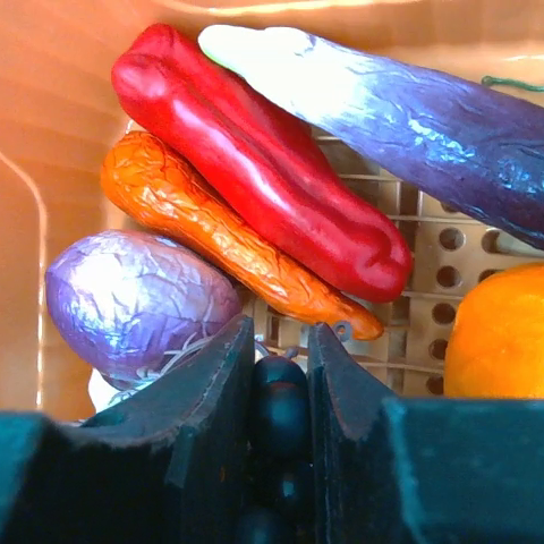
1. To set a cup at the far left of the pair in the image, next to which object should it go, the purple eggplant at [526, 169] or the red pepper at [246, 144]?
the red pepper
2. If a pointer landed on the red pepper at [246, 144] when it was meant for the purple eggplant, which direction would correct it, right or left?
right
